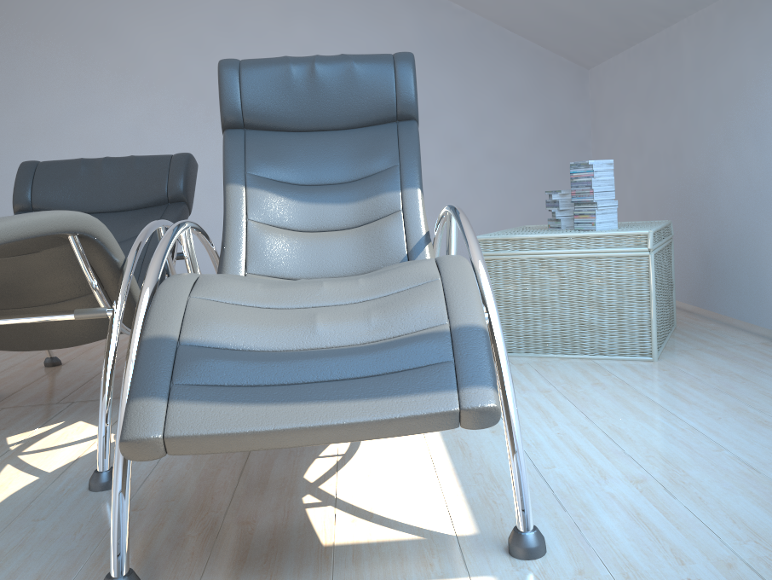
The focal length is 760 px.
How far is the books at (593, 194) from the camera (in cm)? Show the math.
Endpoints: (591, 159), (597, 231)
Actual size ≈ 30.4 cm
Size in pixels = sqrt((597 - 591)^2 + (231 - 159)^2) = 72 px
Distance from the camera = focal length * actual size / size in pixels = 760 * 30.4 / 72 = 320.9 cm
